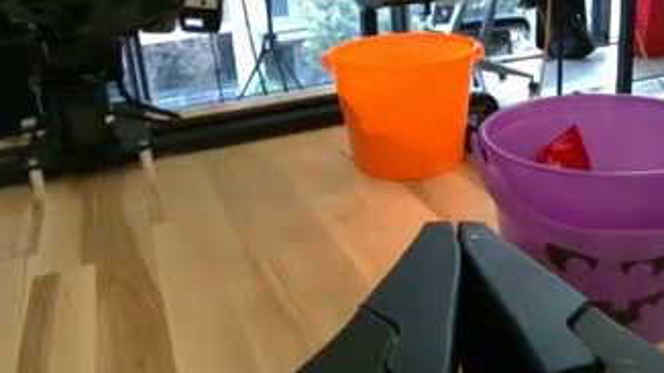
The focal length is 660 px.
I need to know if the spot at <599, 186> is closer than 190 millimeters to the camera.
no
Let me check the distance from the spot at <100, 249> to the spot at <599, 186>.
approx. 404 millimeters
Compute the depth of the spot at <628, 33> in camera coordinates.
approx. 3201 millimeters
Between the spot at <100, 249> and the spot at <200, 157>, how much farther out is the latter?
approx. 181 millimeters
